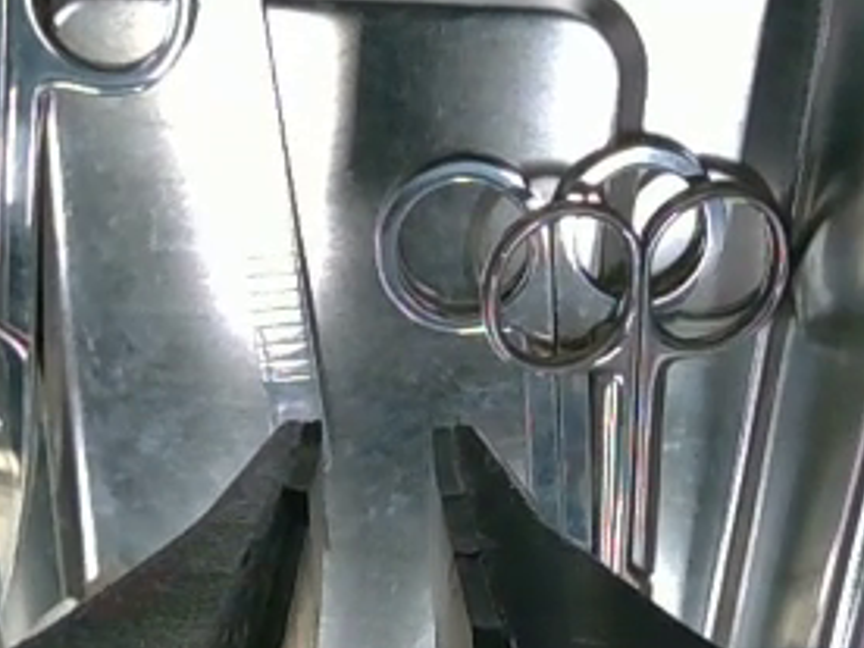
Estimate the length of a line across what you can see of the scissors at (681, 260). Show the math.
Actual size ≈ 4.5 cm
Edge pixels: (540, 375), (766, 192)
Size in pixels = √((766 - 540)² + (375 - 192)²) = 291 px
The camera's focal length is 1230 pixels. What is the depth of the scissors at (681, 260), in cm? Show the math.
Distance = focal length × actual size / size in pixels = 1230 × 4.5 / 291 = 19.0 cm
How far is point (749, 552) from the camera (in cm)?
21.2
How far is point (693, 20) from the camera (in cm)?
17.6
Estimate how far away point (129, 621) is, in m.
0.086
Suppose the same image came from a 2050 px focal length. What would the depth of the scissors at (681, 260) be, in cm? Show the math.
Distance = focal length × actual size / size in pixels = 2050 × 4.5 / 291 = 31.7 cm
